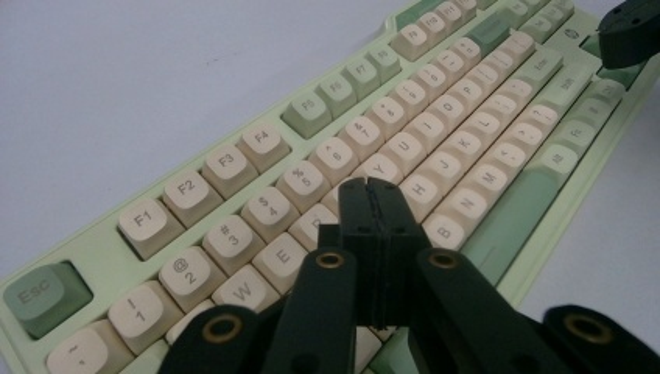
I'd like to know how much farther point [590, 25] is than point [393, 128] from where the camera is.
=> 0.073 metres.
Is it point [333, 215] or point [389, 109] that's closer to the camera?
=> Point [333, 215].
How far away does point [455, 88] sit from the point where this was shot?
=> 0.182 metres.
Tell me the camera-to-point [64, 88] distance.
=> 0.215 metres.
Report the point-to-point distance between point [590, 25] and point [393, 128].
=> 0.191 metres.
